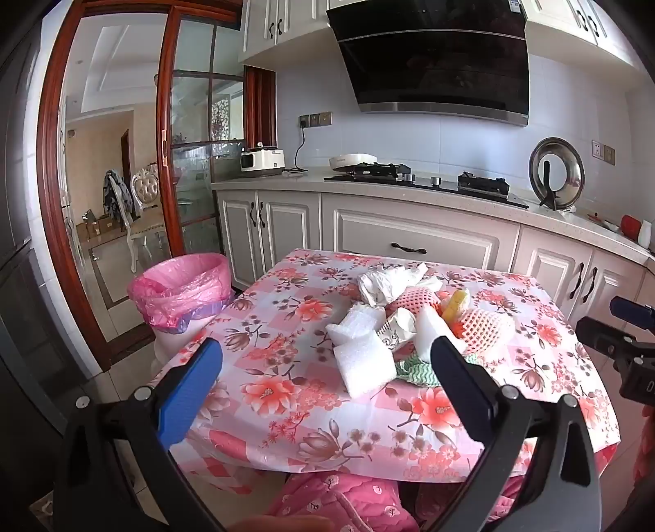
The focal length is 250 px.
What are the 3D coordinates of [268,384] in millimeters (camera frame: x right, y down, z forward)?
(-85, 168, 335)

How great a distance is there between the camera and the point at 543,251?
56.6 cm

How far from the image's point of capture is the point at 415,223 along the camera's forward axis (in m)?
0.80

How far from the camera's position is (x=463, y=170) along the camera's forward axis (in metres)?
1.09

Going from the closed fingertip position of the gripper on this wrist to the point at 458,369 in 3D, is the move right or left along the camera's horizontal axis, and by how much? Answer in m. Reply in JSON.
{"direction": "right", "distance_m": 0.052}

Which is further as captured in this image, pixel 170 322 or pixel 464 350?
pixel 170 322

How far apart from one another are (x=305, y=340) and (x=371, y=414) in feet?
0.59

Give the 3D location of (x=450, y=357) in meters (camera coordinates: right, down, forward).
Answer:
(0.051, 0.036, 0.090)

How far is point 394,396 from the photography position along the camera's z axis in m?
0.31

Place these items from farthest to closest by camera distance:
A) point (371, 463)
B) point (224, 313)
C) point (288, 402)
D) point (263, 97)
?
1. point (263, 97)
2. point (224, 313)
3. point (288, 402)
4. point (371, 463)

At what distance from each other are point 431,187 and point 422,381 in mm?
694

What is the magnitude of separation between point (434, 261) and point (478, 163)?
2.246ft

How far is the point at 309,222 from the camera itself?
3.442ft

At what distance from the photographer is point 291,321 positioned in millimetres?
471

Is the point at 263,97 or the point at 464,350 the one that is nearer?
the point at 464,350

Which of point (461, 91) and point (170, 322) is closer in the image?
point (170, 322)

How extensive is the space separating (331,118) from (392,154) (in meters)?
0.46

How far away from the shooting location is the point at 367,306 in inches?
17.91

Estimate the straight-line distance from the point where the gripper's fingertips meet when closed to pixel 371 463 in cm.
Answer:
21.2

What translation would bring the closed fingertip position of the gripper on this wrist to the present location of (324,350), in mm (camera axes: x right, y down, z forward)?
(-4, 98, 269)

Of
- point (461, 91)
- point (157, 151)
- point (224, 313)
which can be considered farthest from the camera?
point (157, 151)

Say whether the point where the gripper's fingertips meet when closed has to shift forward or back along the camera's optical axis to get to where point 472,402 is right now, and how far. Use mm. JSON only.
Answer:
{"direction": "back", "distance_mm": 60}

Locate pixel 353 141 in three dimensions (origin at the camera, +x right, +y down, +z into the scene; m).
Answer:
(0.155, -0.758, 1.369)

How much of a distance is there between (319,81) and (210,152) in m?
0.85

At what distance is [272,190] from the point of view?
3.606 ft

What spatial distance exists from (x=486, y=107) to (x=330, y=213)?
0.91 m

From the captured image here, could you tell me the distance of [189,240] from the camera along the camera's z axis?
4.789 ft
